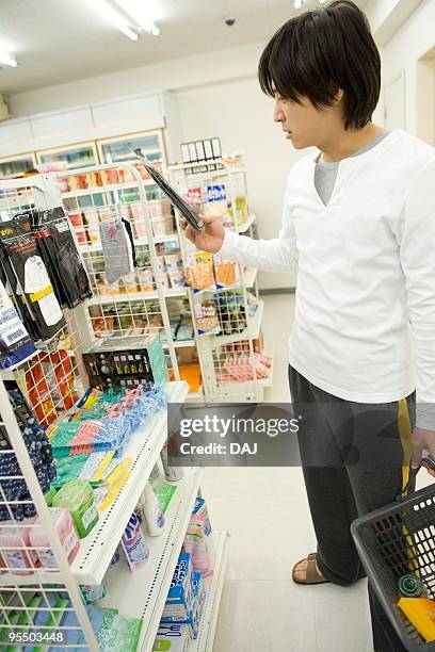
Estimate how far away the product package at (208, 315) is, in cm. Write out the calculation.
Edge pixels: (207, 300), (207, 333)
True size ≈ 22.5 cm
Size in pixels = 333 - 300 = 33 px
Focal length ≈ 430 px
Depth = focal length × true size / size in pixels = 430 × 22.5 / 33 = 293.2 cm
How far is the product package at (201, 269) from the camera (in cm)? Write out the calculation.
Edge pixels: (199, 251), (199, 291)
True size ≈ 26.2 cm
Size in pixels = 291 - 251 = 40 px
Depth = focal length × true size / size in pixels = 430 × 26.2 / 40 = 281.6 cm
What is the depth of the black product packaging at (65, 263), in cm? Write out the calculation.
Edge pixels: (44, 209), (78, 305)
True size ≈ 31.6 cm
Size in pixels = √((78 - 44)² + (305 - 209)²) = 102 px
Depth = focal length × true size / size in pixels = 430 × 31.6 / 102 = 133.2 cm
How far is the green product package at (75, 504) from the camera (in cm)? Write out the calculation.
Edge pixels: (63, 485), (95, 524)
True size ≈ 11.7 cm
Size in pixels = √((95 - 63)² + (524 - 485)²) = 50 px
Depth = focal length × true size / size in pixels = 430 × 11.7 / 50 = 100.6 cm
